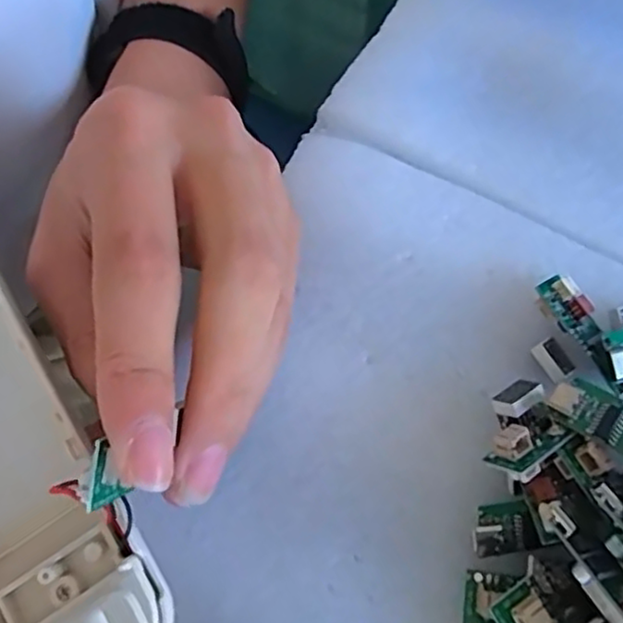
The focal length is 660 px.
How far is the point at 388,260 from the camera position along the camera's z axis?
0.208m

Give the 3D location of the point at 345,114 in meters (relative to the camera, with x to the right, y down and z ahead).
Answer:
(0.012, -0.069, 0.230)

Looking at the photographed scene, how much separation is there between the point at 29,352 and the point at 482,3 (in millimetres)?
206

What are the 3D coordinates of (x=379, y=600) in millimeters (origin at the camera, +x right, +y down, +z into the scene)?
(18, 76, 177)

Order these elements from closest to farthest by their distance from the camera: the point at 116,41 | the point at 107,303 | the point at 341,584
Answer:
the point at 107,303 < the point at 341,584 < the point at 116,41

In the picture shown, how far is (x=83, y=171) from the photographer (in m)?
0.169

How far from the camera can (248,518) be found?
18.6 centimetres

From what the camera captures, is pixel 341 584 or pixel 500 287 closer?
pixel 341 584

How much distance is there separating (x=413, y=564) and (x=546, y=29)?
0.634 feet

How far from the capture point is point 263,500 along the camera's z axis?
0.614 feet

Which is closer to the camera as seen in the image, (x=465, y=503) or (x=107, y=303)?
(x=107, y=303)

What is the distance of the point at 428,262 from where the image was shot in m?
0.205

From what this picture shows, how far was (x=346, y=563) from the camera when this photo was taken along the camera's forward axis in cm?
18.1

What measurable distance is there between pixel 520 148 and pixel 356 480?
0.121 meters

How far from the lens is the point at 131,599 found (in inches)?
5.75

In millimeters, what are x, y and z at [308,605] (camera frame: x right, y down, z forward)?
(-1, 78, 179)

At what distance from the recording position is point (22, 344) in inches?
6.30

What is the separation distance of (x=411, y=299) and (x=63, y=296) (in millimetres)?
100

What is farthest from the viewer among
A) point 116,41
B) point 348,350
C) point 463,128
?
point 116,41

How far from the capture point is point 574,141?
219 mm

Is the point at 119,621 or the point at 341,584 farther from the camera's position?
the point at 341,584

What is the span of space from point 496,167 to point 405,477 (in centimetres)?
10.4

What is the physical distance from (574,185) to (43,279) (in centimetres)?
16.4
